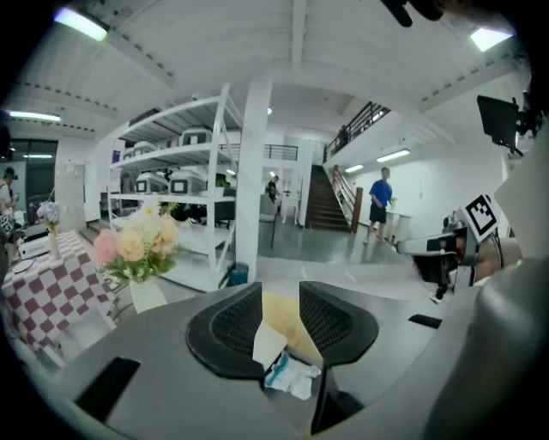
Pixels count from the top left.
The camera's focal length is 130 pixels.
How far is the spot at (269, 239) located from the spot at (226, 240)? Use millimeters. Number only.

1101

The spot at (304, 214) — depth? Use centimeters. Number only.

333.7

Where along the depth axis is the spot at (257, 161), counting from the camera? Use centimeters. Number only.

134.5

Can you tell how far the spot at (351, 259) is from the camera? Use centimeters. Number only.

173.2

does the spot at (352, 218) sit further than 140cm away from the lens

yes

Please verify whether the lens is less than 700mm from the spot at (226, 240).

no

